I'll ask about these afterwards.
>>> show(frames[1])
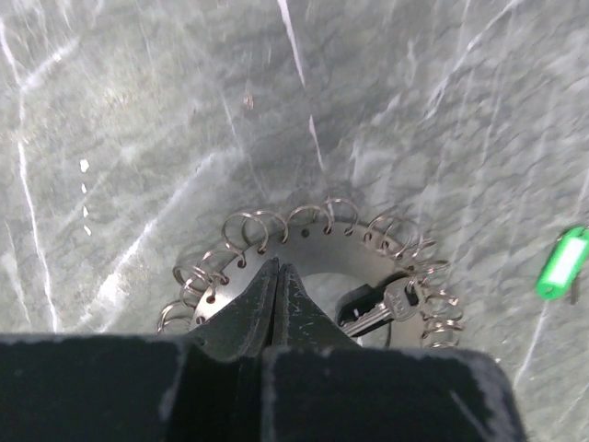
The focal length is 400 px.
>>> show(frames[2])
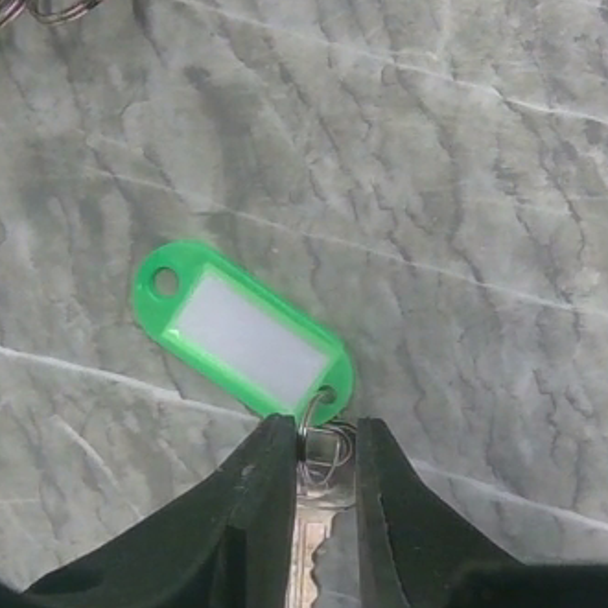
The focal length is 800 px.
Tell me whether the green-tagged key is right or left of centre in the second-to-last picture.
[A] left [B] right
[B] right

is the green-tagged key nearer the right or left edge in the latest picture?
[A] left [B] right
[A] left

